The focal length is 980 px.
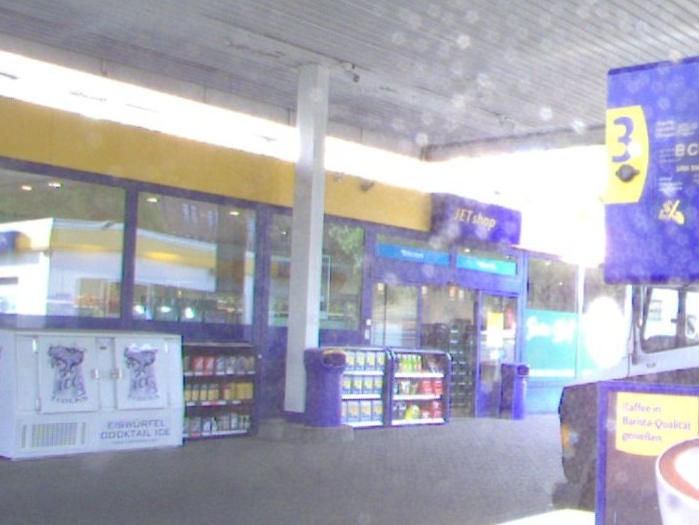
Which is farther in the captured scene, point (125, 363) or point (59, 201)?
point (59, 201)

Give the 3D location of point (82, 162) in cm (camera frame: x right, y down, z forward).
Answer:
(-276, -102, 1180)

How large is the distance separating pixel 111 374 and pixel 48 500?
2.63 m

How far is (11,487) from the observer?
898 centimetres

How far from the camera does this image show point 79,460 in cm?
1046

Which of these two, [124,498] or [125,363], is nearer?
[124,498]

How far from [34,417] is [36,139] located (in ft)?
9.44

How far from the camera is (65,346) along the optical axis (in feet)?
35.1

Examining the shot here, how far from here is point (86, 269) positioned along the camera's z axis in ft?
56.6

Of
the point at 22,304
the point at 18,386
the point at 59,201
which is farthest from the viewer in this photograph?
the point at 59,201

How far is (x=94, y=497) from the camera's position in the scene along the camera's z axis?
869cm

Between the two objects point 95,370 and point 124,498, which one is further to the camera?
point 95,370

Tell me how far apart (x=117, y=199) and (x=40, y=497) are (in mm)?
6011

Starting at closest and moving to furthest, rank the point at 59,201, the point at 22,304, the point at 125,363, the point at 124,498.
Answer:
the point at 124,498 < the point at 125,363 < the point at 22,304 < the point at 59,201

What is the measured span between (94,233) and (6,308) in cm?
582

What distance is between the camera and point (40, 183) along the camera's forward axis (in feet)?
42.5

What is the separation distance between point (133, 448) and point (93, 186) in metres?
3.30

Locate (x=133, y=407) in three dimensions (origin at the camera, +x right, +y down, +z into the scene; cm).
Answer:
(-217, 150, 1116)

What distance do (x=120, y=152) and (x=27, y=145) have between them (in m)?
1.01

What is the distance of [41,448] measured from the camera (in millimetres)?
10508

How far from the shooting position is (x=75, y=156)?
11.7m

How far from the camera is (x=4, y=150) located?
36.9ft

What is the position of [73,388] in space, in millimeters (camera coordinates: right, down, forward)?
(-2634, 1234, 10711)
